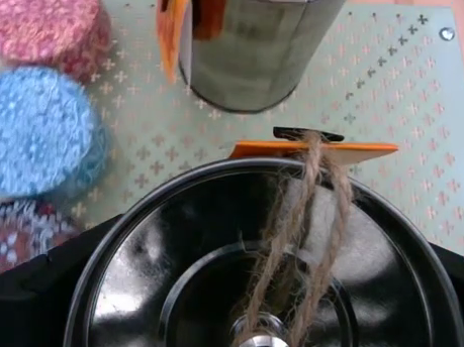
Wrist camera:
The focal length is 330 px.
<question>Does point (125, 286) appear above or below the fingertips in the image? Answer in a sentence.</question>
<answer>In the image, point (125, 286) is below the fingertips.</answer>
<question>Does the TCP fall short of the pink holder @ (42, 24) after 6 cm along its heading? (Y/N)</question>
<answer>Y</answer>
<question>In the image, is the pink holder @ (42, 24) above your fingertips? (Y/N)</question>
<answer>Y.</answer>
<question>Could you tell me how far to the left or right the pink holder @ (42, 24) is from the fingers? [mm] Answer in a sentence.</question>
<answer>The left-right offset of the pink holder @ (42, 24) with respect to the end effector is 92 mm to the left.</answer>
